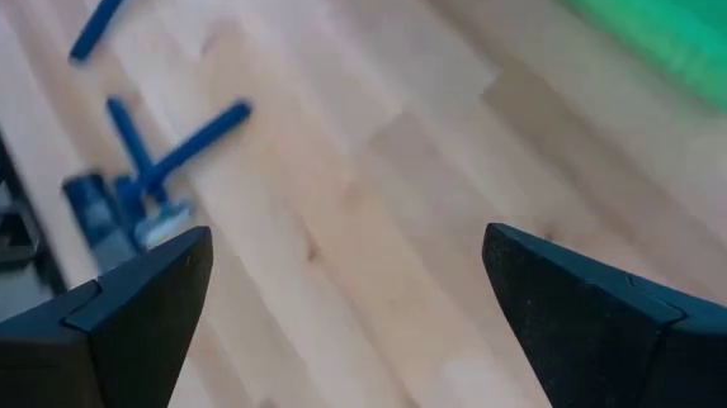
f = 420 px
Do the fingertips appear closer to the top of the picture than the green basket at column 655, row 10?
No.
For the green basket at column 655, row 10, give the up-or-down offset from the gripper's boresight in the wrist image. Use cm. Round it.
Seen from the wrist camera, the green basket sits off the gripper axis vertically, at 6 cm up.
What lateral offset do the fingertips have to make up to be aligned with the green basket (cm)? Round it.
Lining my fingers up with the green basket takes a sideways move of 10 cm right.
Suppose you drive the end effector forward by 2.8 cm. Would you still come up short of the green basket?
Yes.
